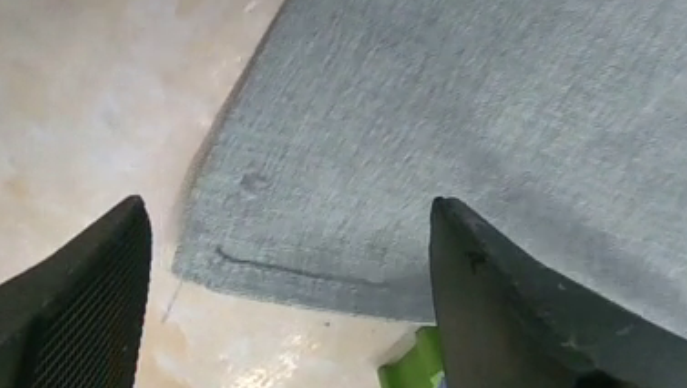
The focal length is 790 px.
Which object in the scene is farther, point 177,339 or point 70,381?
point 177,339

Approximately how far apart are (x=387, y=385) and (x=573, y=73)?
120 millimetres

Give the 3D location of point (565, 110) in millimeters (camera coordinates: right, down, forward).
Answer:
(59, -23, 215)

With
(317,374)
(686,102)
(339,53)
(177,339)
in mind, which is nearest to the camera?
(339,53)

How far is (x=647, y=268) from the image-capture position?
0.262 metres

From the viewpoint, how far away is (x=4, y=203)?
0.652ft

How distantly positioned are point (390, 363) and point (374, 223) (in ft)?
0.205

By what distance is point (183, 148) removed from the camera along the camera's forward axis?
0.198 metres

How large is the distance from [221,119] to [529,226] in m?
0.100

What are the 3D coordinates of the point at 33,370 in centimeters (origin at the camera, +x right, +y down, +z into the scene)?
(-3.2, 1.8, 8.2)

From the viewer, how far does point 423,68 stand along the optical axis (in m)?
0.196

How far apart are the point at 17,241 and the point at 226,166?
6.0 centimetres

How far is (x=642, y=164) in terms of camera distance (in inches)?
9.14

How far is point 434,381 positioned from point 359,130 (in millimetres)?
90

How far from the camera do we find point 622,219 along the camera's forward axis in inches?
9.69

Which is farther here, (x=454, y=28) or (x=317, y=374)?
(x=317, y=374)

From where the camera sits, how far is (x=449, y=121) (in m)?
0.208

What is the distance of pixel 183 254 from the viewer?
8.71 inches

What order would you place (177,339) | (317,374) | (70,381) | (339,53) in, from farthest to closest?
(317,374) > (177,339) > (339,53) > (70,381)

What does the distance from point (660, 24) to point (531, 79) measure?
35mm

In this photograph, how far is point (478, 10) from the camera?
19.0 cm

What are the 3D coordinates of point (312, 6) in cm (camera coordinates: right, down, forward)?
(-0.7, -4.4, 18.0)

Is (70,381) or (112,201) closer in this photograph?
(70,381)
